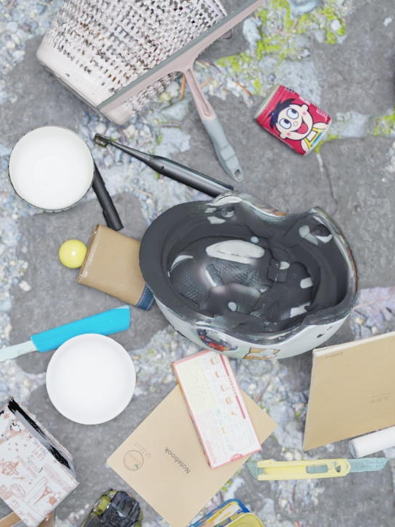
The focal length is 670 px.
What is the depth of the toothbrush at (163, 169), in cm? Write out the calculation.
Edges: (94, 136), (225, 193)
True size across the line of sight ≈ 20.4 cm
Apparent size = sqrt((225 - 94)^2 + (193 - 136)^2) = 143 px
Depth = focal length * true size / apparent size = 670 * 20.4 / 143 = 95.6 cm
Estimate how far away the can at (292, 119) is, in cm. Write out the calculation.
Edges: (265, 99), (321, 139)
True size across the line of sight ≈ 9.7 cm
Apparent size = sqrt((321 - 265)^2 + (139 - 99)^2) = 69 px
Depth = focal length * true size / apparent size = 670 * 9.7 / 69 = 94.2 cm
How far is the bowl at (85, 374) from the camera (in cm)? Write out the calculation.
Edges: (89, 334), (89, 425)
True size across the line of sight ≈ 12.4 cm
Apparent size = 425 - 334 = 91 px
Depth = focal length * true size / apparent size = 670 * 12.4 / 91 = 91.3 cm
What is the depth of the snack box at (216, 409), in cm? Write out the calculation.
Edges: (196, 353), (237, 459)
True size across the line of sight ≈ 15.9 cm
Apparent size = sqrt((237 - 196)^2 + (459 - 353)^2) = 114 px
Depth = focal length * true size / apparent size = 670 * 15.9 / 114 = 93.4 cm
